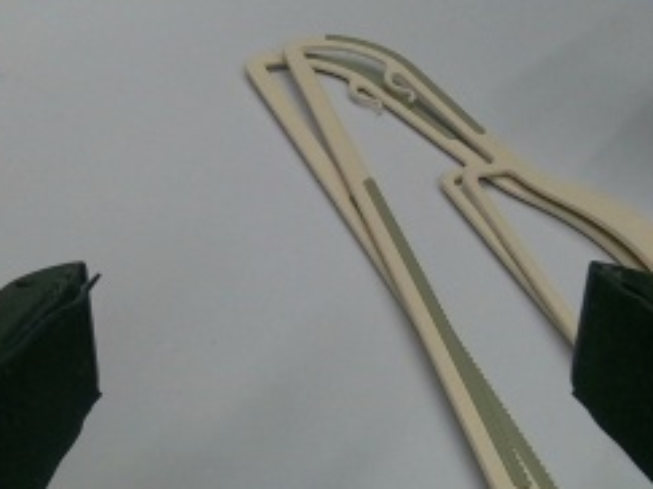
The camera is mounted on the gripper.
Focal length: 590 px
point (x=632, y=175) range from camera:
31.8 cm
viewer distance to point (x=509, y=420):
20.8 cm
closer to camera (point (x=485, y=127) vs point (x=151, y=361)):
Point (x=151, y=361)
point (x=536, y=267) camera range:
26.0 cm
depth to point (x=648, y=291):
8.6 cm
